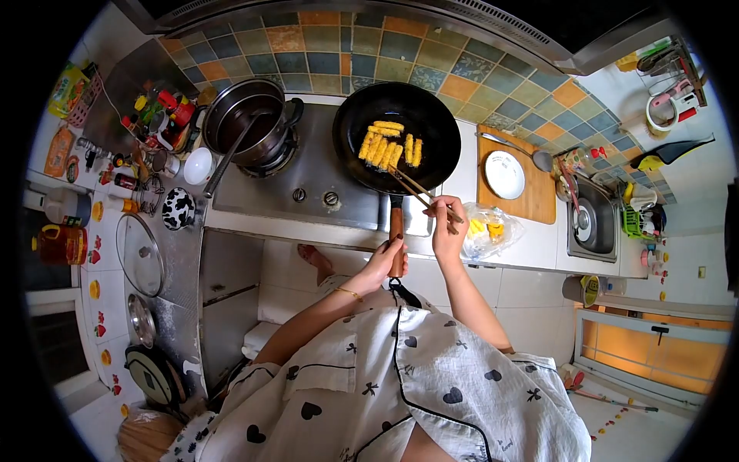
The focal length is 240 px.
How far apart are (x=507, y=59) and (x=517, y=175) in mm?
422

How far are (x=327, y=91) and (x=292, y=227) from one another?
17.84 inches

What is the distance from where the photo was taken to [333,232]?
651mm

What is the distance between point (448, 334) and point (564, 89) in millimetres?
693

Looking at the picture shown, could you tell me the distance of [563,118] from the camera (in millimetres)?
534

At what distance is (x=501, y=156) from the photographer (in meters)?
0.709

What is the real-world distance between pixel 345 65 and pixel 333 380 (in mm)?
705

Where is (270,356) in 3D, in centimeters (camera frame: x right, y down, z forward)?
(-18.2, 19.6, 32.2)

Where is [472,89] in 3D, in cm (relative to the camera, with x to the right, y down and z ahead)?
(26.6, -43.3, 56.0)

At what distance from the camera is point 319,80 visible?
59.6cm

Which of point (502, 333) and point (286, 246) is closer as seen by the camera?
point (502, 333)

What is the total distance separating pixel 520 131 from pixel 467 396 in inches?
33.82

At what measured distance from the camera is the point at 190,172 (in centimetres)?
54.9

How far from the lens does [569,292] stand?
4.926ft

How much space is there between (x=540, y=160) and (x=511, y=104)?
298 millimetres

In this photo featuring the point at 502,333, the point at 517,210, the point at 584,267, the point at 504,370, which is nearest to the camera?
the point at 504,370

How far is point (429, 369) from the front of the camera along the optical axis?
0.240 meters

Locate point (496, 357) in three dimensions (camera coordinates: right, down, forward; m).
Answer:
(0.155, 0.163, 0.264)

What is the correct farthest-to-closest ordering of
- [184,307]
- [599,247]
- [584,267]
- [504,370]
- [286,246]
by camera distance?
[286,246], [599,247], [584,267], [184,307], [504,370]

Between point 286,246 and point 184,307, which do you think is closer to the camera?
point 184,307

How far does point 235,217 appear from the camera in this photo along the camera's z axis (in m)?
0.612

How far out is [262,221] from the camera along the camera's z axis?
633mm

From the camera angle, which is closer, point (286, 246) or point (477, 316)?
point (477, 316)
